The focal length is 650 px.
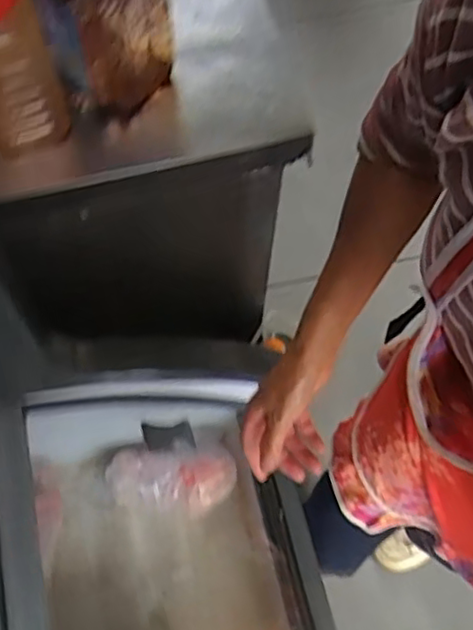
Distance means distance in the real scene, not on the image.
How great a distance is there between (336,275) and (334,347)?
6.8 centimetres

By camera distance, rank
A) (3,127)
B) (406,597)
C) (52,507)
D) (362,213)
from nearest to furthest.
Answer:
1. (362,213)
2. (3,127)
3. (52,507)
4. (406,597)

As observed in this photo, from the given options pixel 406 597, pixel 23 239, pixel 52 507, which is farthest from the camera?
pixel 406 597

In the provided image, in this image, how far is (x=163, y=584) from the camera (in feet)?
2.901

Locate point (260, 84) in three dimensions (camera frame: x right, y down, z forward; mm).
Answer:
(26, -259, 744)

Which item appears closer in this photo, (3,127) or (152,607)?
(3,127)

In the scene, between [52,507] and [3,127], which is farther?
[52,507]

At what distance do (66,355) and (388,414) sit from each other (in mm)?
349

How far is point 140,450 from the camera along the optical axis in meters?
0.871

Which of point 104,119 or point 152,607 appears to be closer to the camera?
point 104,119

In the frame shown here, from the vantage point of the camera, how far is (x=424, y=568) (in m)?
1.247

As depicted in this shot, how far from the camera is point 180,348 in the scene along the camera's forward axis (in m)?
0.722

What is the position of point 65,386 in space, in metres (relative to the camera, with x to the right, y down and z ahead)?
(-0.179, 0.075, 0.662)

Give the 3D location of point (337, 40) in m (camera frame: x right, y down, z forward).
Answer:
(0.240, -0.660, 1.612)

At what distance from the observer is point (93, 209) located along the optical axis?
733mm

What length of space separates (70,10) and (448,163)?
1.511 ft

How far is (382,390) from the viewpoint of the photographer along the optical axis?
72.3 cm

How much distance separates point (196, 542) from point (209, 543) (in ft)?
0.061

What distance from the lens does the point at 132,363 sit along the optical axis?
68.8 cm

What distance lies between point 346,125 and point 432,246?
133.0 centimetres

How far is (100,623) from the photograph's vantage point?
0.839 metres

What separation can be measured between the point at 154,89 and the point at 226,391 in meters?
0.362

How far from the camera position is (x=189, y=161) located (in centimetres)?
71.7
